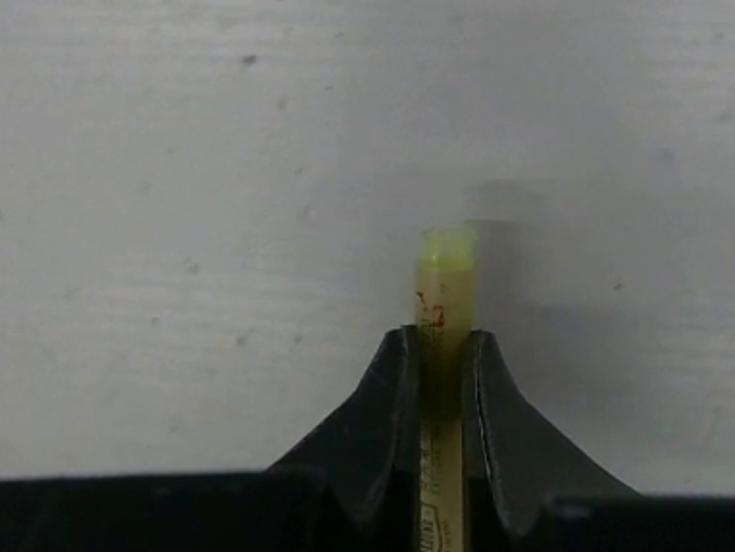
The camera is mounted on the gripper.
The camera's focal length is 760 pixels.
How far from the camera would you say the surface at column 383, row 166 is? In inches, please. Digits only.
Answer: 6
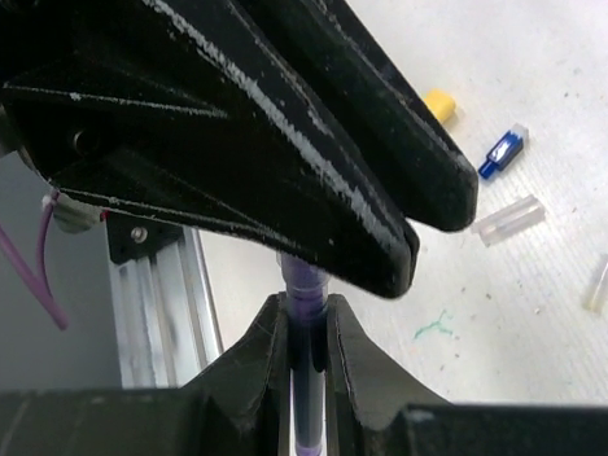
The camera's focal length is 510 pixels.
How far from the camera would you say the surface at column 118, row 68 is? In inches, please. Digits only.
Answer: 3
